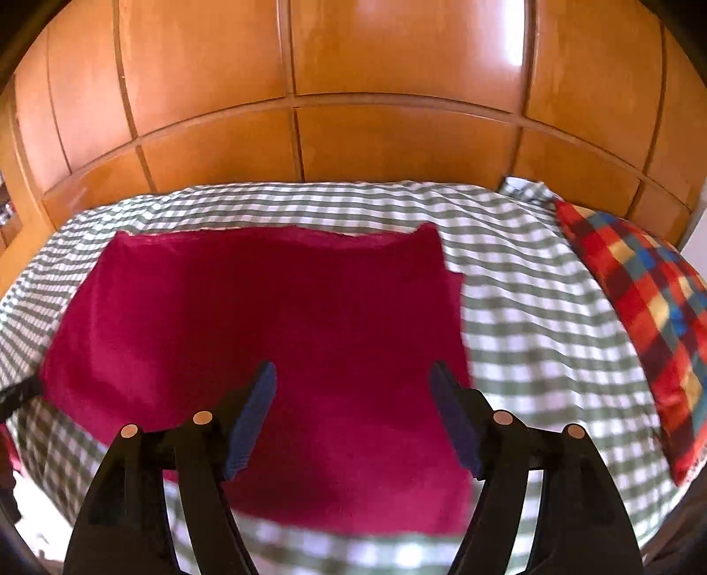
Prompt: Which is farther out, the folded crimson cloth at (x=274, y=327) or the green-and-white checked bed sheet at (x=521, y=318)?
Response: That's the green-and-white checked bed sheet.

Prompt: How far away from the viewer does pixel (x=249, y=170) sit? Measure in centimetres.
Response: Looks like 47.6 cm.

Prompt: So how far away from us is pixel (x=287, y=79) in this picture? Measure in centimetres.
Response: Maybe 34.1 cm.

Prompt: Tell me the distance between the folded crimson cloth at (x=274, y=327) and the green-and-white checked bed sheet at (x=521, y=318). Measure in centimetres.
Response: 22.0 cm

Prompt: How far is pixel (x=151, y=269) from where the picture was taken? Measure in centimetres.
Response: Looks like 22.9 cm.

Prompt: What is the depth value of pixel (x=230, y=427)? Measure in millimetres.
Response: Depth: 70 mm.

